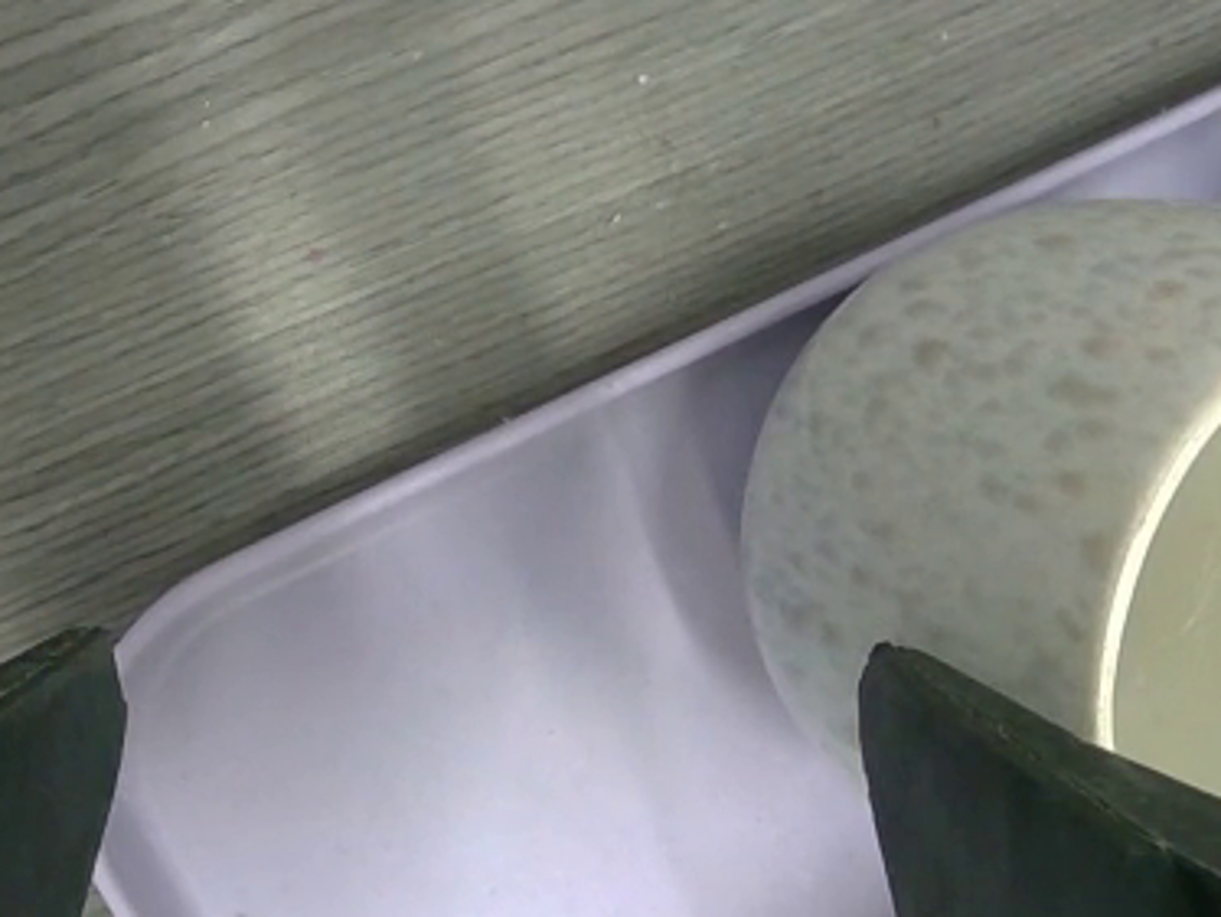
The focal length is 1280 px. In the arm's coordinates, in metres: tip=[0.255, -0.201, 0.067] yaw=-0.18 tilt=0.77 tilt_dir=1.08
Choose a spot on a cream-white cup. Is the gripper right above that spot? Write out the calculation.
Cream-white cup: pixel (1127, 562)
Spot straight below the gripper: (395, 578)
Gap right in the picture ≈ 0.058 m
Gap up in the picture ≈ 0.016 m
Picture right, in the arm's axes = (cos(yaw), sin(yaw)) = (cos(-0.18), sin(-0.18)) = (0.984, -0.179)
Picture up, in the arm's axes = (-sin(yaw), cos(yaw)) = (0.179, 0.984)
Move = gap right · picture right + gap up · picture up = 0.058 · (0.984, -0.179) + 0.016 · (0.179, 0.984) = (0.060, 0.005) m
New position = tip + move = (0.255, -0.201) + (0.060, 0.005) = (0.315, -0.196) m
Length of the move = √(0.060² + 0.005²) = 0.060 m
Lined up (within 0.02 m)? 0.060 ≥ 0.02, so no
